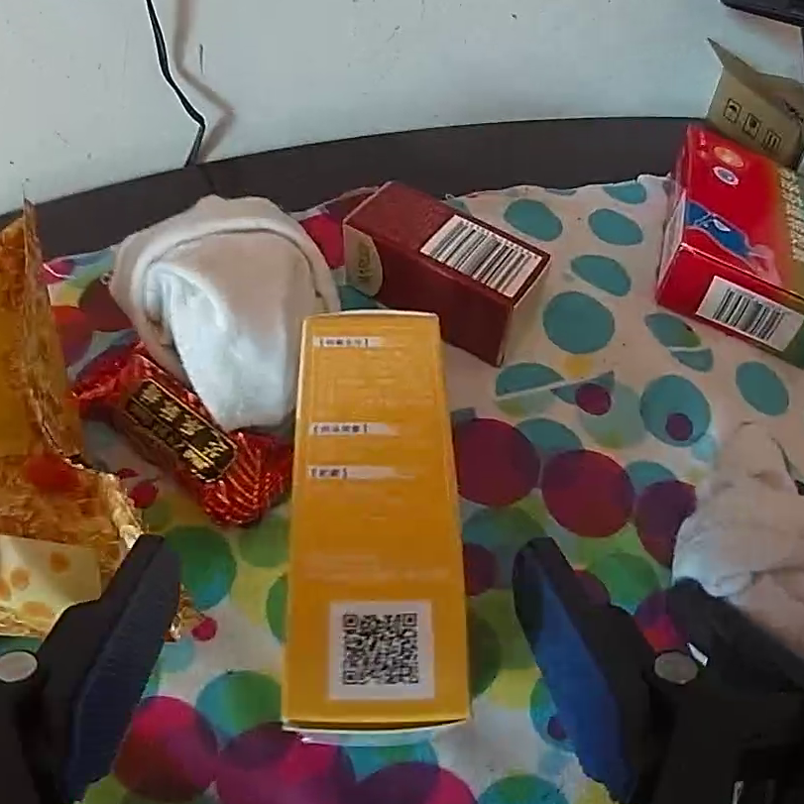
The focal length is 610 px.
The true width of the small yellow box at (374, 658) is 3.0 centimeters.
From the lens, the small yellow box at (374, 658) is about 9.1 centimeters away.
